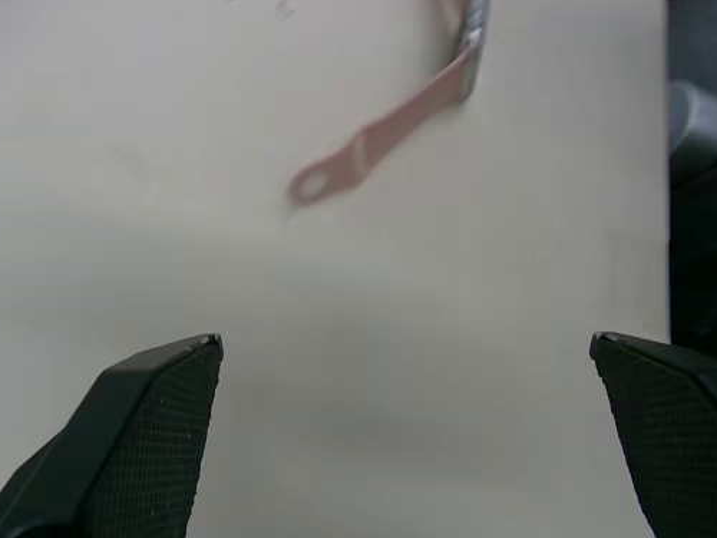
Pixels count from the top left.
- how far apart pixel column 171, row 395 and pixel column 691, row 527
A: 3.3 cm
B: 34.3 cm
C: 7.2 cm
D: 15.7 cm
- C
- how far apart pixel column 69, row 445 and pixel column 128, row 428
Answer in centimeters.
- 0.6 cm
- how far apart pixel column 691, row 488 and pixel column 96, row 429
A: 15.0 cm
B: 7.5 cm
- B
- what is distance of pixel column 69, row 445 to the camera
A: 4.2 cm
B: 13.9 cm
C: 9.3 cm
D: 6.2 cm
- D
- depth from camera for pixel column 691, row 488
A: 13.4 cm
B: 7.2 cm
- B
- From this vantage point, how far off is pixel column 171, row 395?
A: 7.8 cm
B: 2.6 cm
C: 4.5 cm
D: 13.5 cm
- A
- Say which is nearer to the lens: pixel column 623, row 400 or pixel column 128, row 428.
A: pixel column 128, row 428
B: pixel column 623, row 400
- A
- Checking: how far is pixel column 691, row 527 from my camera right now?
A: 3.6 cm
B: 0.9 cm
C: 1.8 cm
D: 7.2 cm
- D
